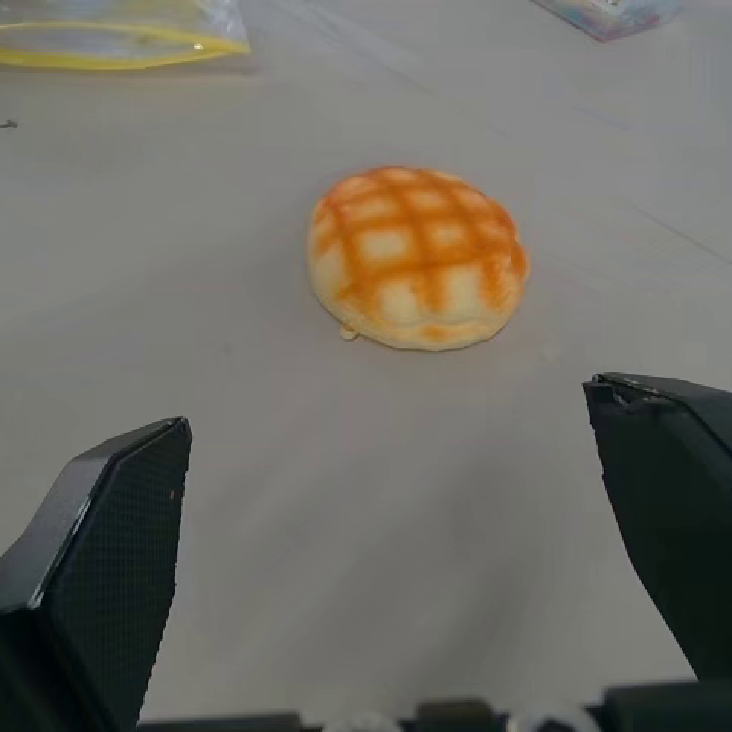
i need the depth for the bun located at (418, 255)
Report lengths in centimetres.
21.1 centimetres

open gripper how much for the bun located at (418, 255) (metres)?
0.085 metres

